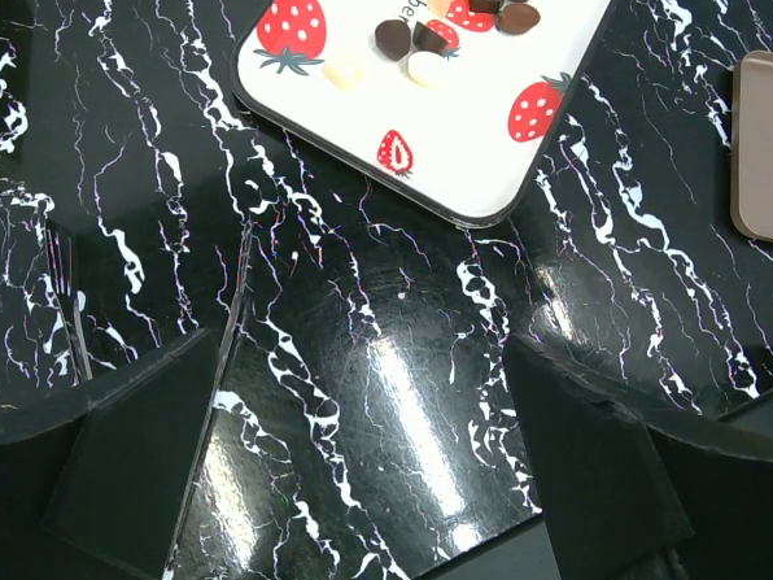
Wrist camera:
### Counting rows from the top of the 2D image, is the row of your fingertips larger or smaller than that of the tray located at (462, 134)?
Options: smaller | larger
larger

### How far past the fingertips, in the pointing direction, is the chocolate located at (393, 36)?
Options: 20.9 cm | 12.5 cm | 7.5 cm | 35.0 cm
35.0 cm

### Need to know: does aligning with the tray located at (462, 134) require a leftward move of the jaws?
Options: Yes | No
No

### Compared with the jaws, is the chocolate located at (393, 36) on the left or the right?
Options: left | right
right

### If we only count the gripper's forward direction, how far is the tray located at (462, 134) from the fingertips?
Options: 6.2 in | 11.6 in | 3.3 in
11.6 in

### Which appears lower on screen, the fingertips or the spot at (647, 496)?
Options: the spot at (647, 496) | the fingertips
the spot at (647, 496)

